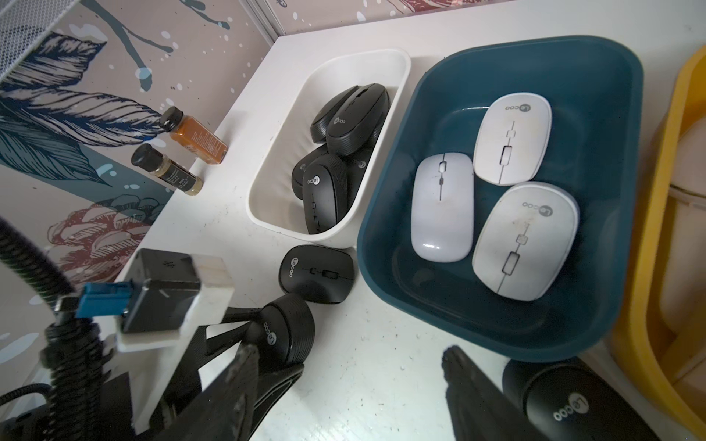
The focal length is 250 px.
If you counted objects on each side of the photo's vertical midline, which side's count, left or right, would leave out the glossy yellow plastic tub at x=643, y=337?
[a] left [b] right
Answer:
a
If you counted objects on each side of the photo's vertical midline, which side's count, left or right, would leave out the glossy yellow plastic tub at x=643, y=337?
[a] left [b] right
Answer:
a
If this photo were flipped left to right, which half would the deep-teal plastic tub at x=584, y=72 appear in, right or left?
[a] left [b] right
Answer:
a
